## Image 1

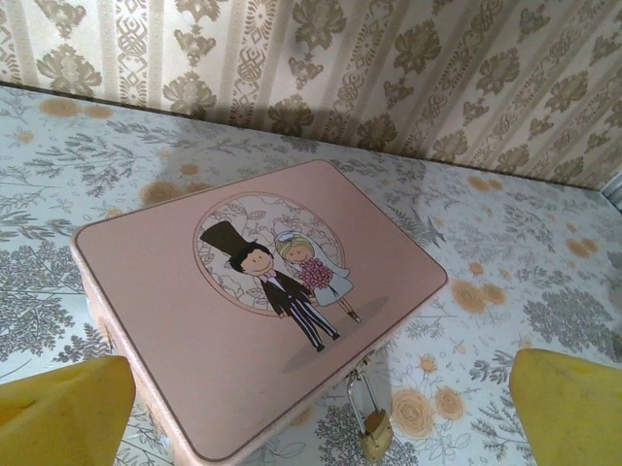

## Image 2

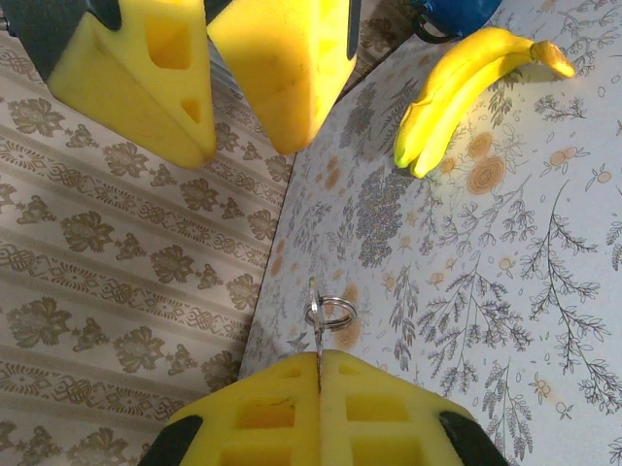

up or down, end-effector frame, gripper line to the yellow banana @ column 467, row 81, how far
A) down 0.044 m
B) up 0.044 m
B)
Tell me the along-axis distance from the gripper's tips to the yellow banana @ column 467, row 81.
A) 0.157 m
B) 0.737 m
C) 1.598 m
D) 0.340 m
D)
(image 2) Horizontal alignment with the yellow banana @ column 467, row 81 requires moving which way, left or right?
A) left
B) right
B)
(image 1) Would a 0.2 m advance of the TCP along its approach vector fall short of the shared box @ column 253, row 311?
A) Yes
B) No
B)
